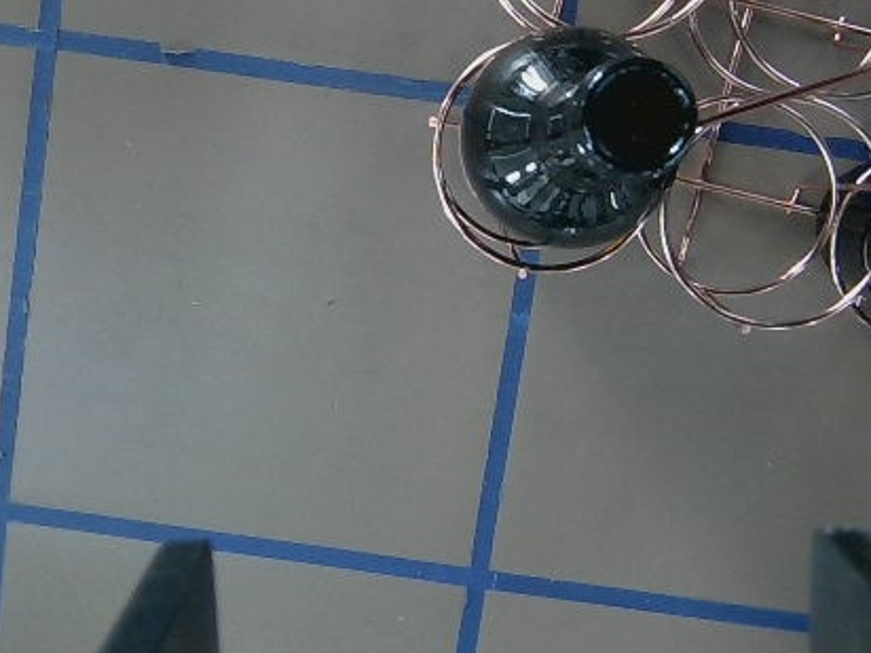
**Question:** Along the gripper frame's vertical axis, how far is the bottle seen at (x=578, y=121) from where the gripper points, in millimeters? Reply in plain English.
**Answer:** It's 70 millimeters up.

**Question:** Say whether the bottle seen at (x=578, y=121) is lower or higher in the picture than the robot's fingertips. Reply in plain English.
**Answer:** The bottle seen at (x=578, y=121) is higher in the picture.

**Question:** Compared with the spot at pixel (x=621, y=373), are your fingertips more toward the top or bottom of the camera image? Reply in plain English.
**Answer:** The fingertips are nearer the bottom of the camera image than the spot at pixel (x=621, y=373).

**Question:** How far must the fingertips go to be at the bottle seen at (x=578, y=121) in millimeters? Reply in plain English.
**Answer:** I'd put it at 96 millimeters.

